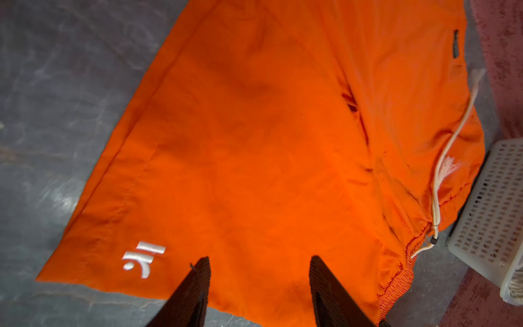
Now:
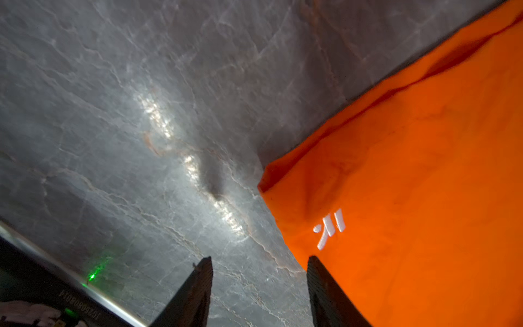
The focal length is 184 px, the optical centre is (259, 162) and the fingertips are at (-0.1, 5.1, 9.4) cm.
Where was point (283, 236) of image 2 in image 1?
[100, 289]
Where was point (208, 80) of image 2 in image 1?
out of view
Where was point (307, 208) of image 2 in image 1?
[97, 262]
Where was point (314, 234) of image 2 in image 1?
[130, 271]
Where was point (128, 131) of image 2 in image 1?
out of view
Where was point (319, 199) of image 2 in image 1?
[103, 250]
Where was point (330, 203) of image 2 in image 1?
[120, 246]
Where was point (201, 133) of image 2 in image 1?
out of view
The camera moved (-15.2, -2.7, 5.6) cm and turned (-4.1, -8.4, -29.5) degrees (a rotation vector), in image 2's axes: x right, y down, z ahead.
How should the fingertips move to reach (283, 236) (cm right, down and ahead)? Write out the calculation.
Same point in image 1: (100, 289)
Lens distortion: small
With the camera's turn undone = (100, 289) rotated by (4.1, 8.4, 29.5) degrees = (114, 184)
Shift in x = 114 - 283 = -169 px
Pixels from centre = 114 - 259 = -145 px
Depth = (focal length × move right - pixels from centre × move ahead) / shift = (184 × (-15.2) - (-145) × 5.6) / (-169) = (-2796.8 - (-812)) / (-169) = -1984.8 / (-169) = 11.7 cm
Right of the camera ≈ 1.6 cm
Down from the camera ≈ 4.5 cm
From the fingertips = (right, down, depth) - fingertips = (1.6, 4.5, 11.7) - (-0.1, 5.1, 9.4) = (1.7, -0.6, 2.3) cm
Would closing now pinch that exact spot? no
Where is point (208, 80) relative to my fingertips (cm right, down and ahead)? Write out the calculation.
Same point in image 1: out of view, so can't triangulate
Estimated depth ≈ 9.0 cm
Right of the camera ≈ -2.5 cm
Down from the camera ≈ -3.7 cm
From the fingertips = (right, down, depth) - fingertips = (-2.5, -3.7, 9.0) - (-0.1, 5.1, 9.4) = (-2.4, -8.8, -0.4) cm
Would closing now pinch that exact spot? no
